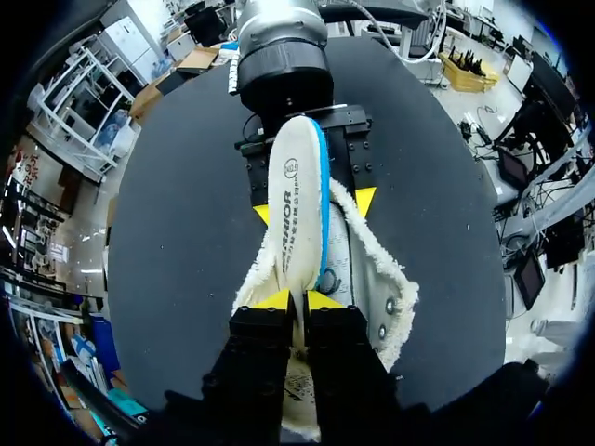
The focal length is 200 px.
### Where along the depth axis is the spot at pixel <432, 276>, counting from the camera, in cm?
16.3 cm.

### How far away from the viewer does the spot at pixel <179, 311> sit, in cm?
20.0 cm.

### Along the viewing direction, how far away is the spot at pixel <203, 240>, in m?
0.224 m.

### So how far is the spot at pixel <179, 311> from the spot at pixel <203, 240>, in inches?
4.1 in.

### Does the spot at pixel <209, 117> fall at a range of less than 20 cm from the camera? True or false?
False.

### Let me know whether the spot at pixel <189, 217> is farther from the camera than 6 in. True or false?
True.

